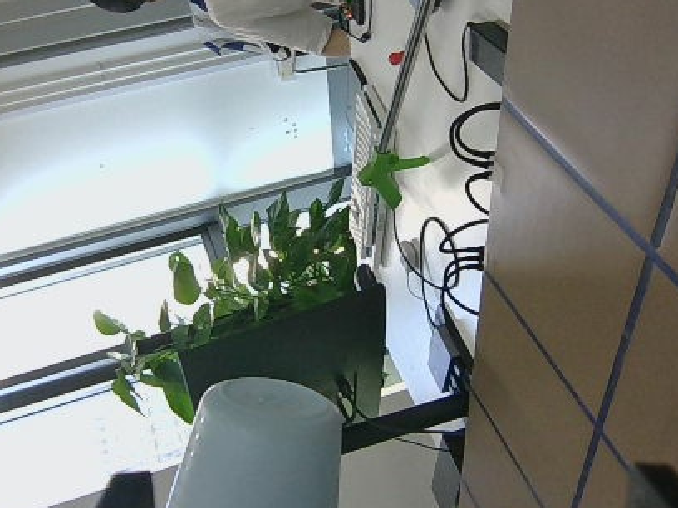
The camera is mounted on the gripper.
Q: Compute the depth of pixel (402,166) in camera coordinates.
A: Depth: 1203 millimetres.
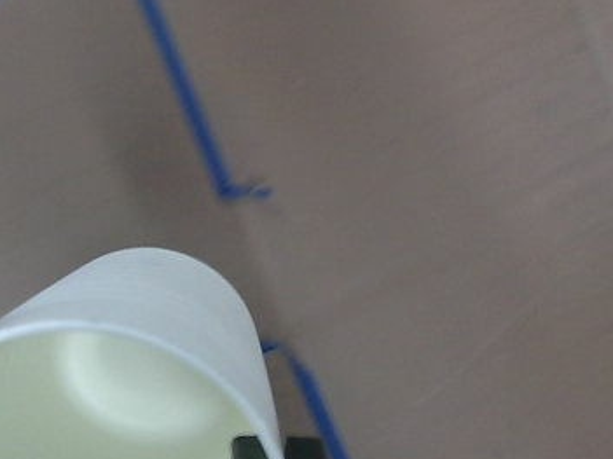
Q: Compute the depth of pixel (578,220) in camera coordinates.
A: Depth: 499 millimetres.
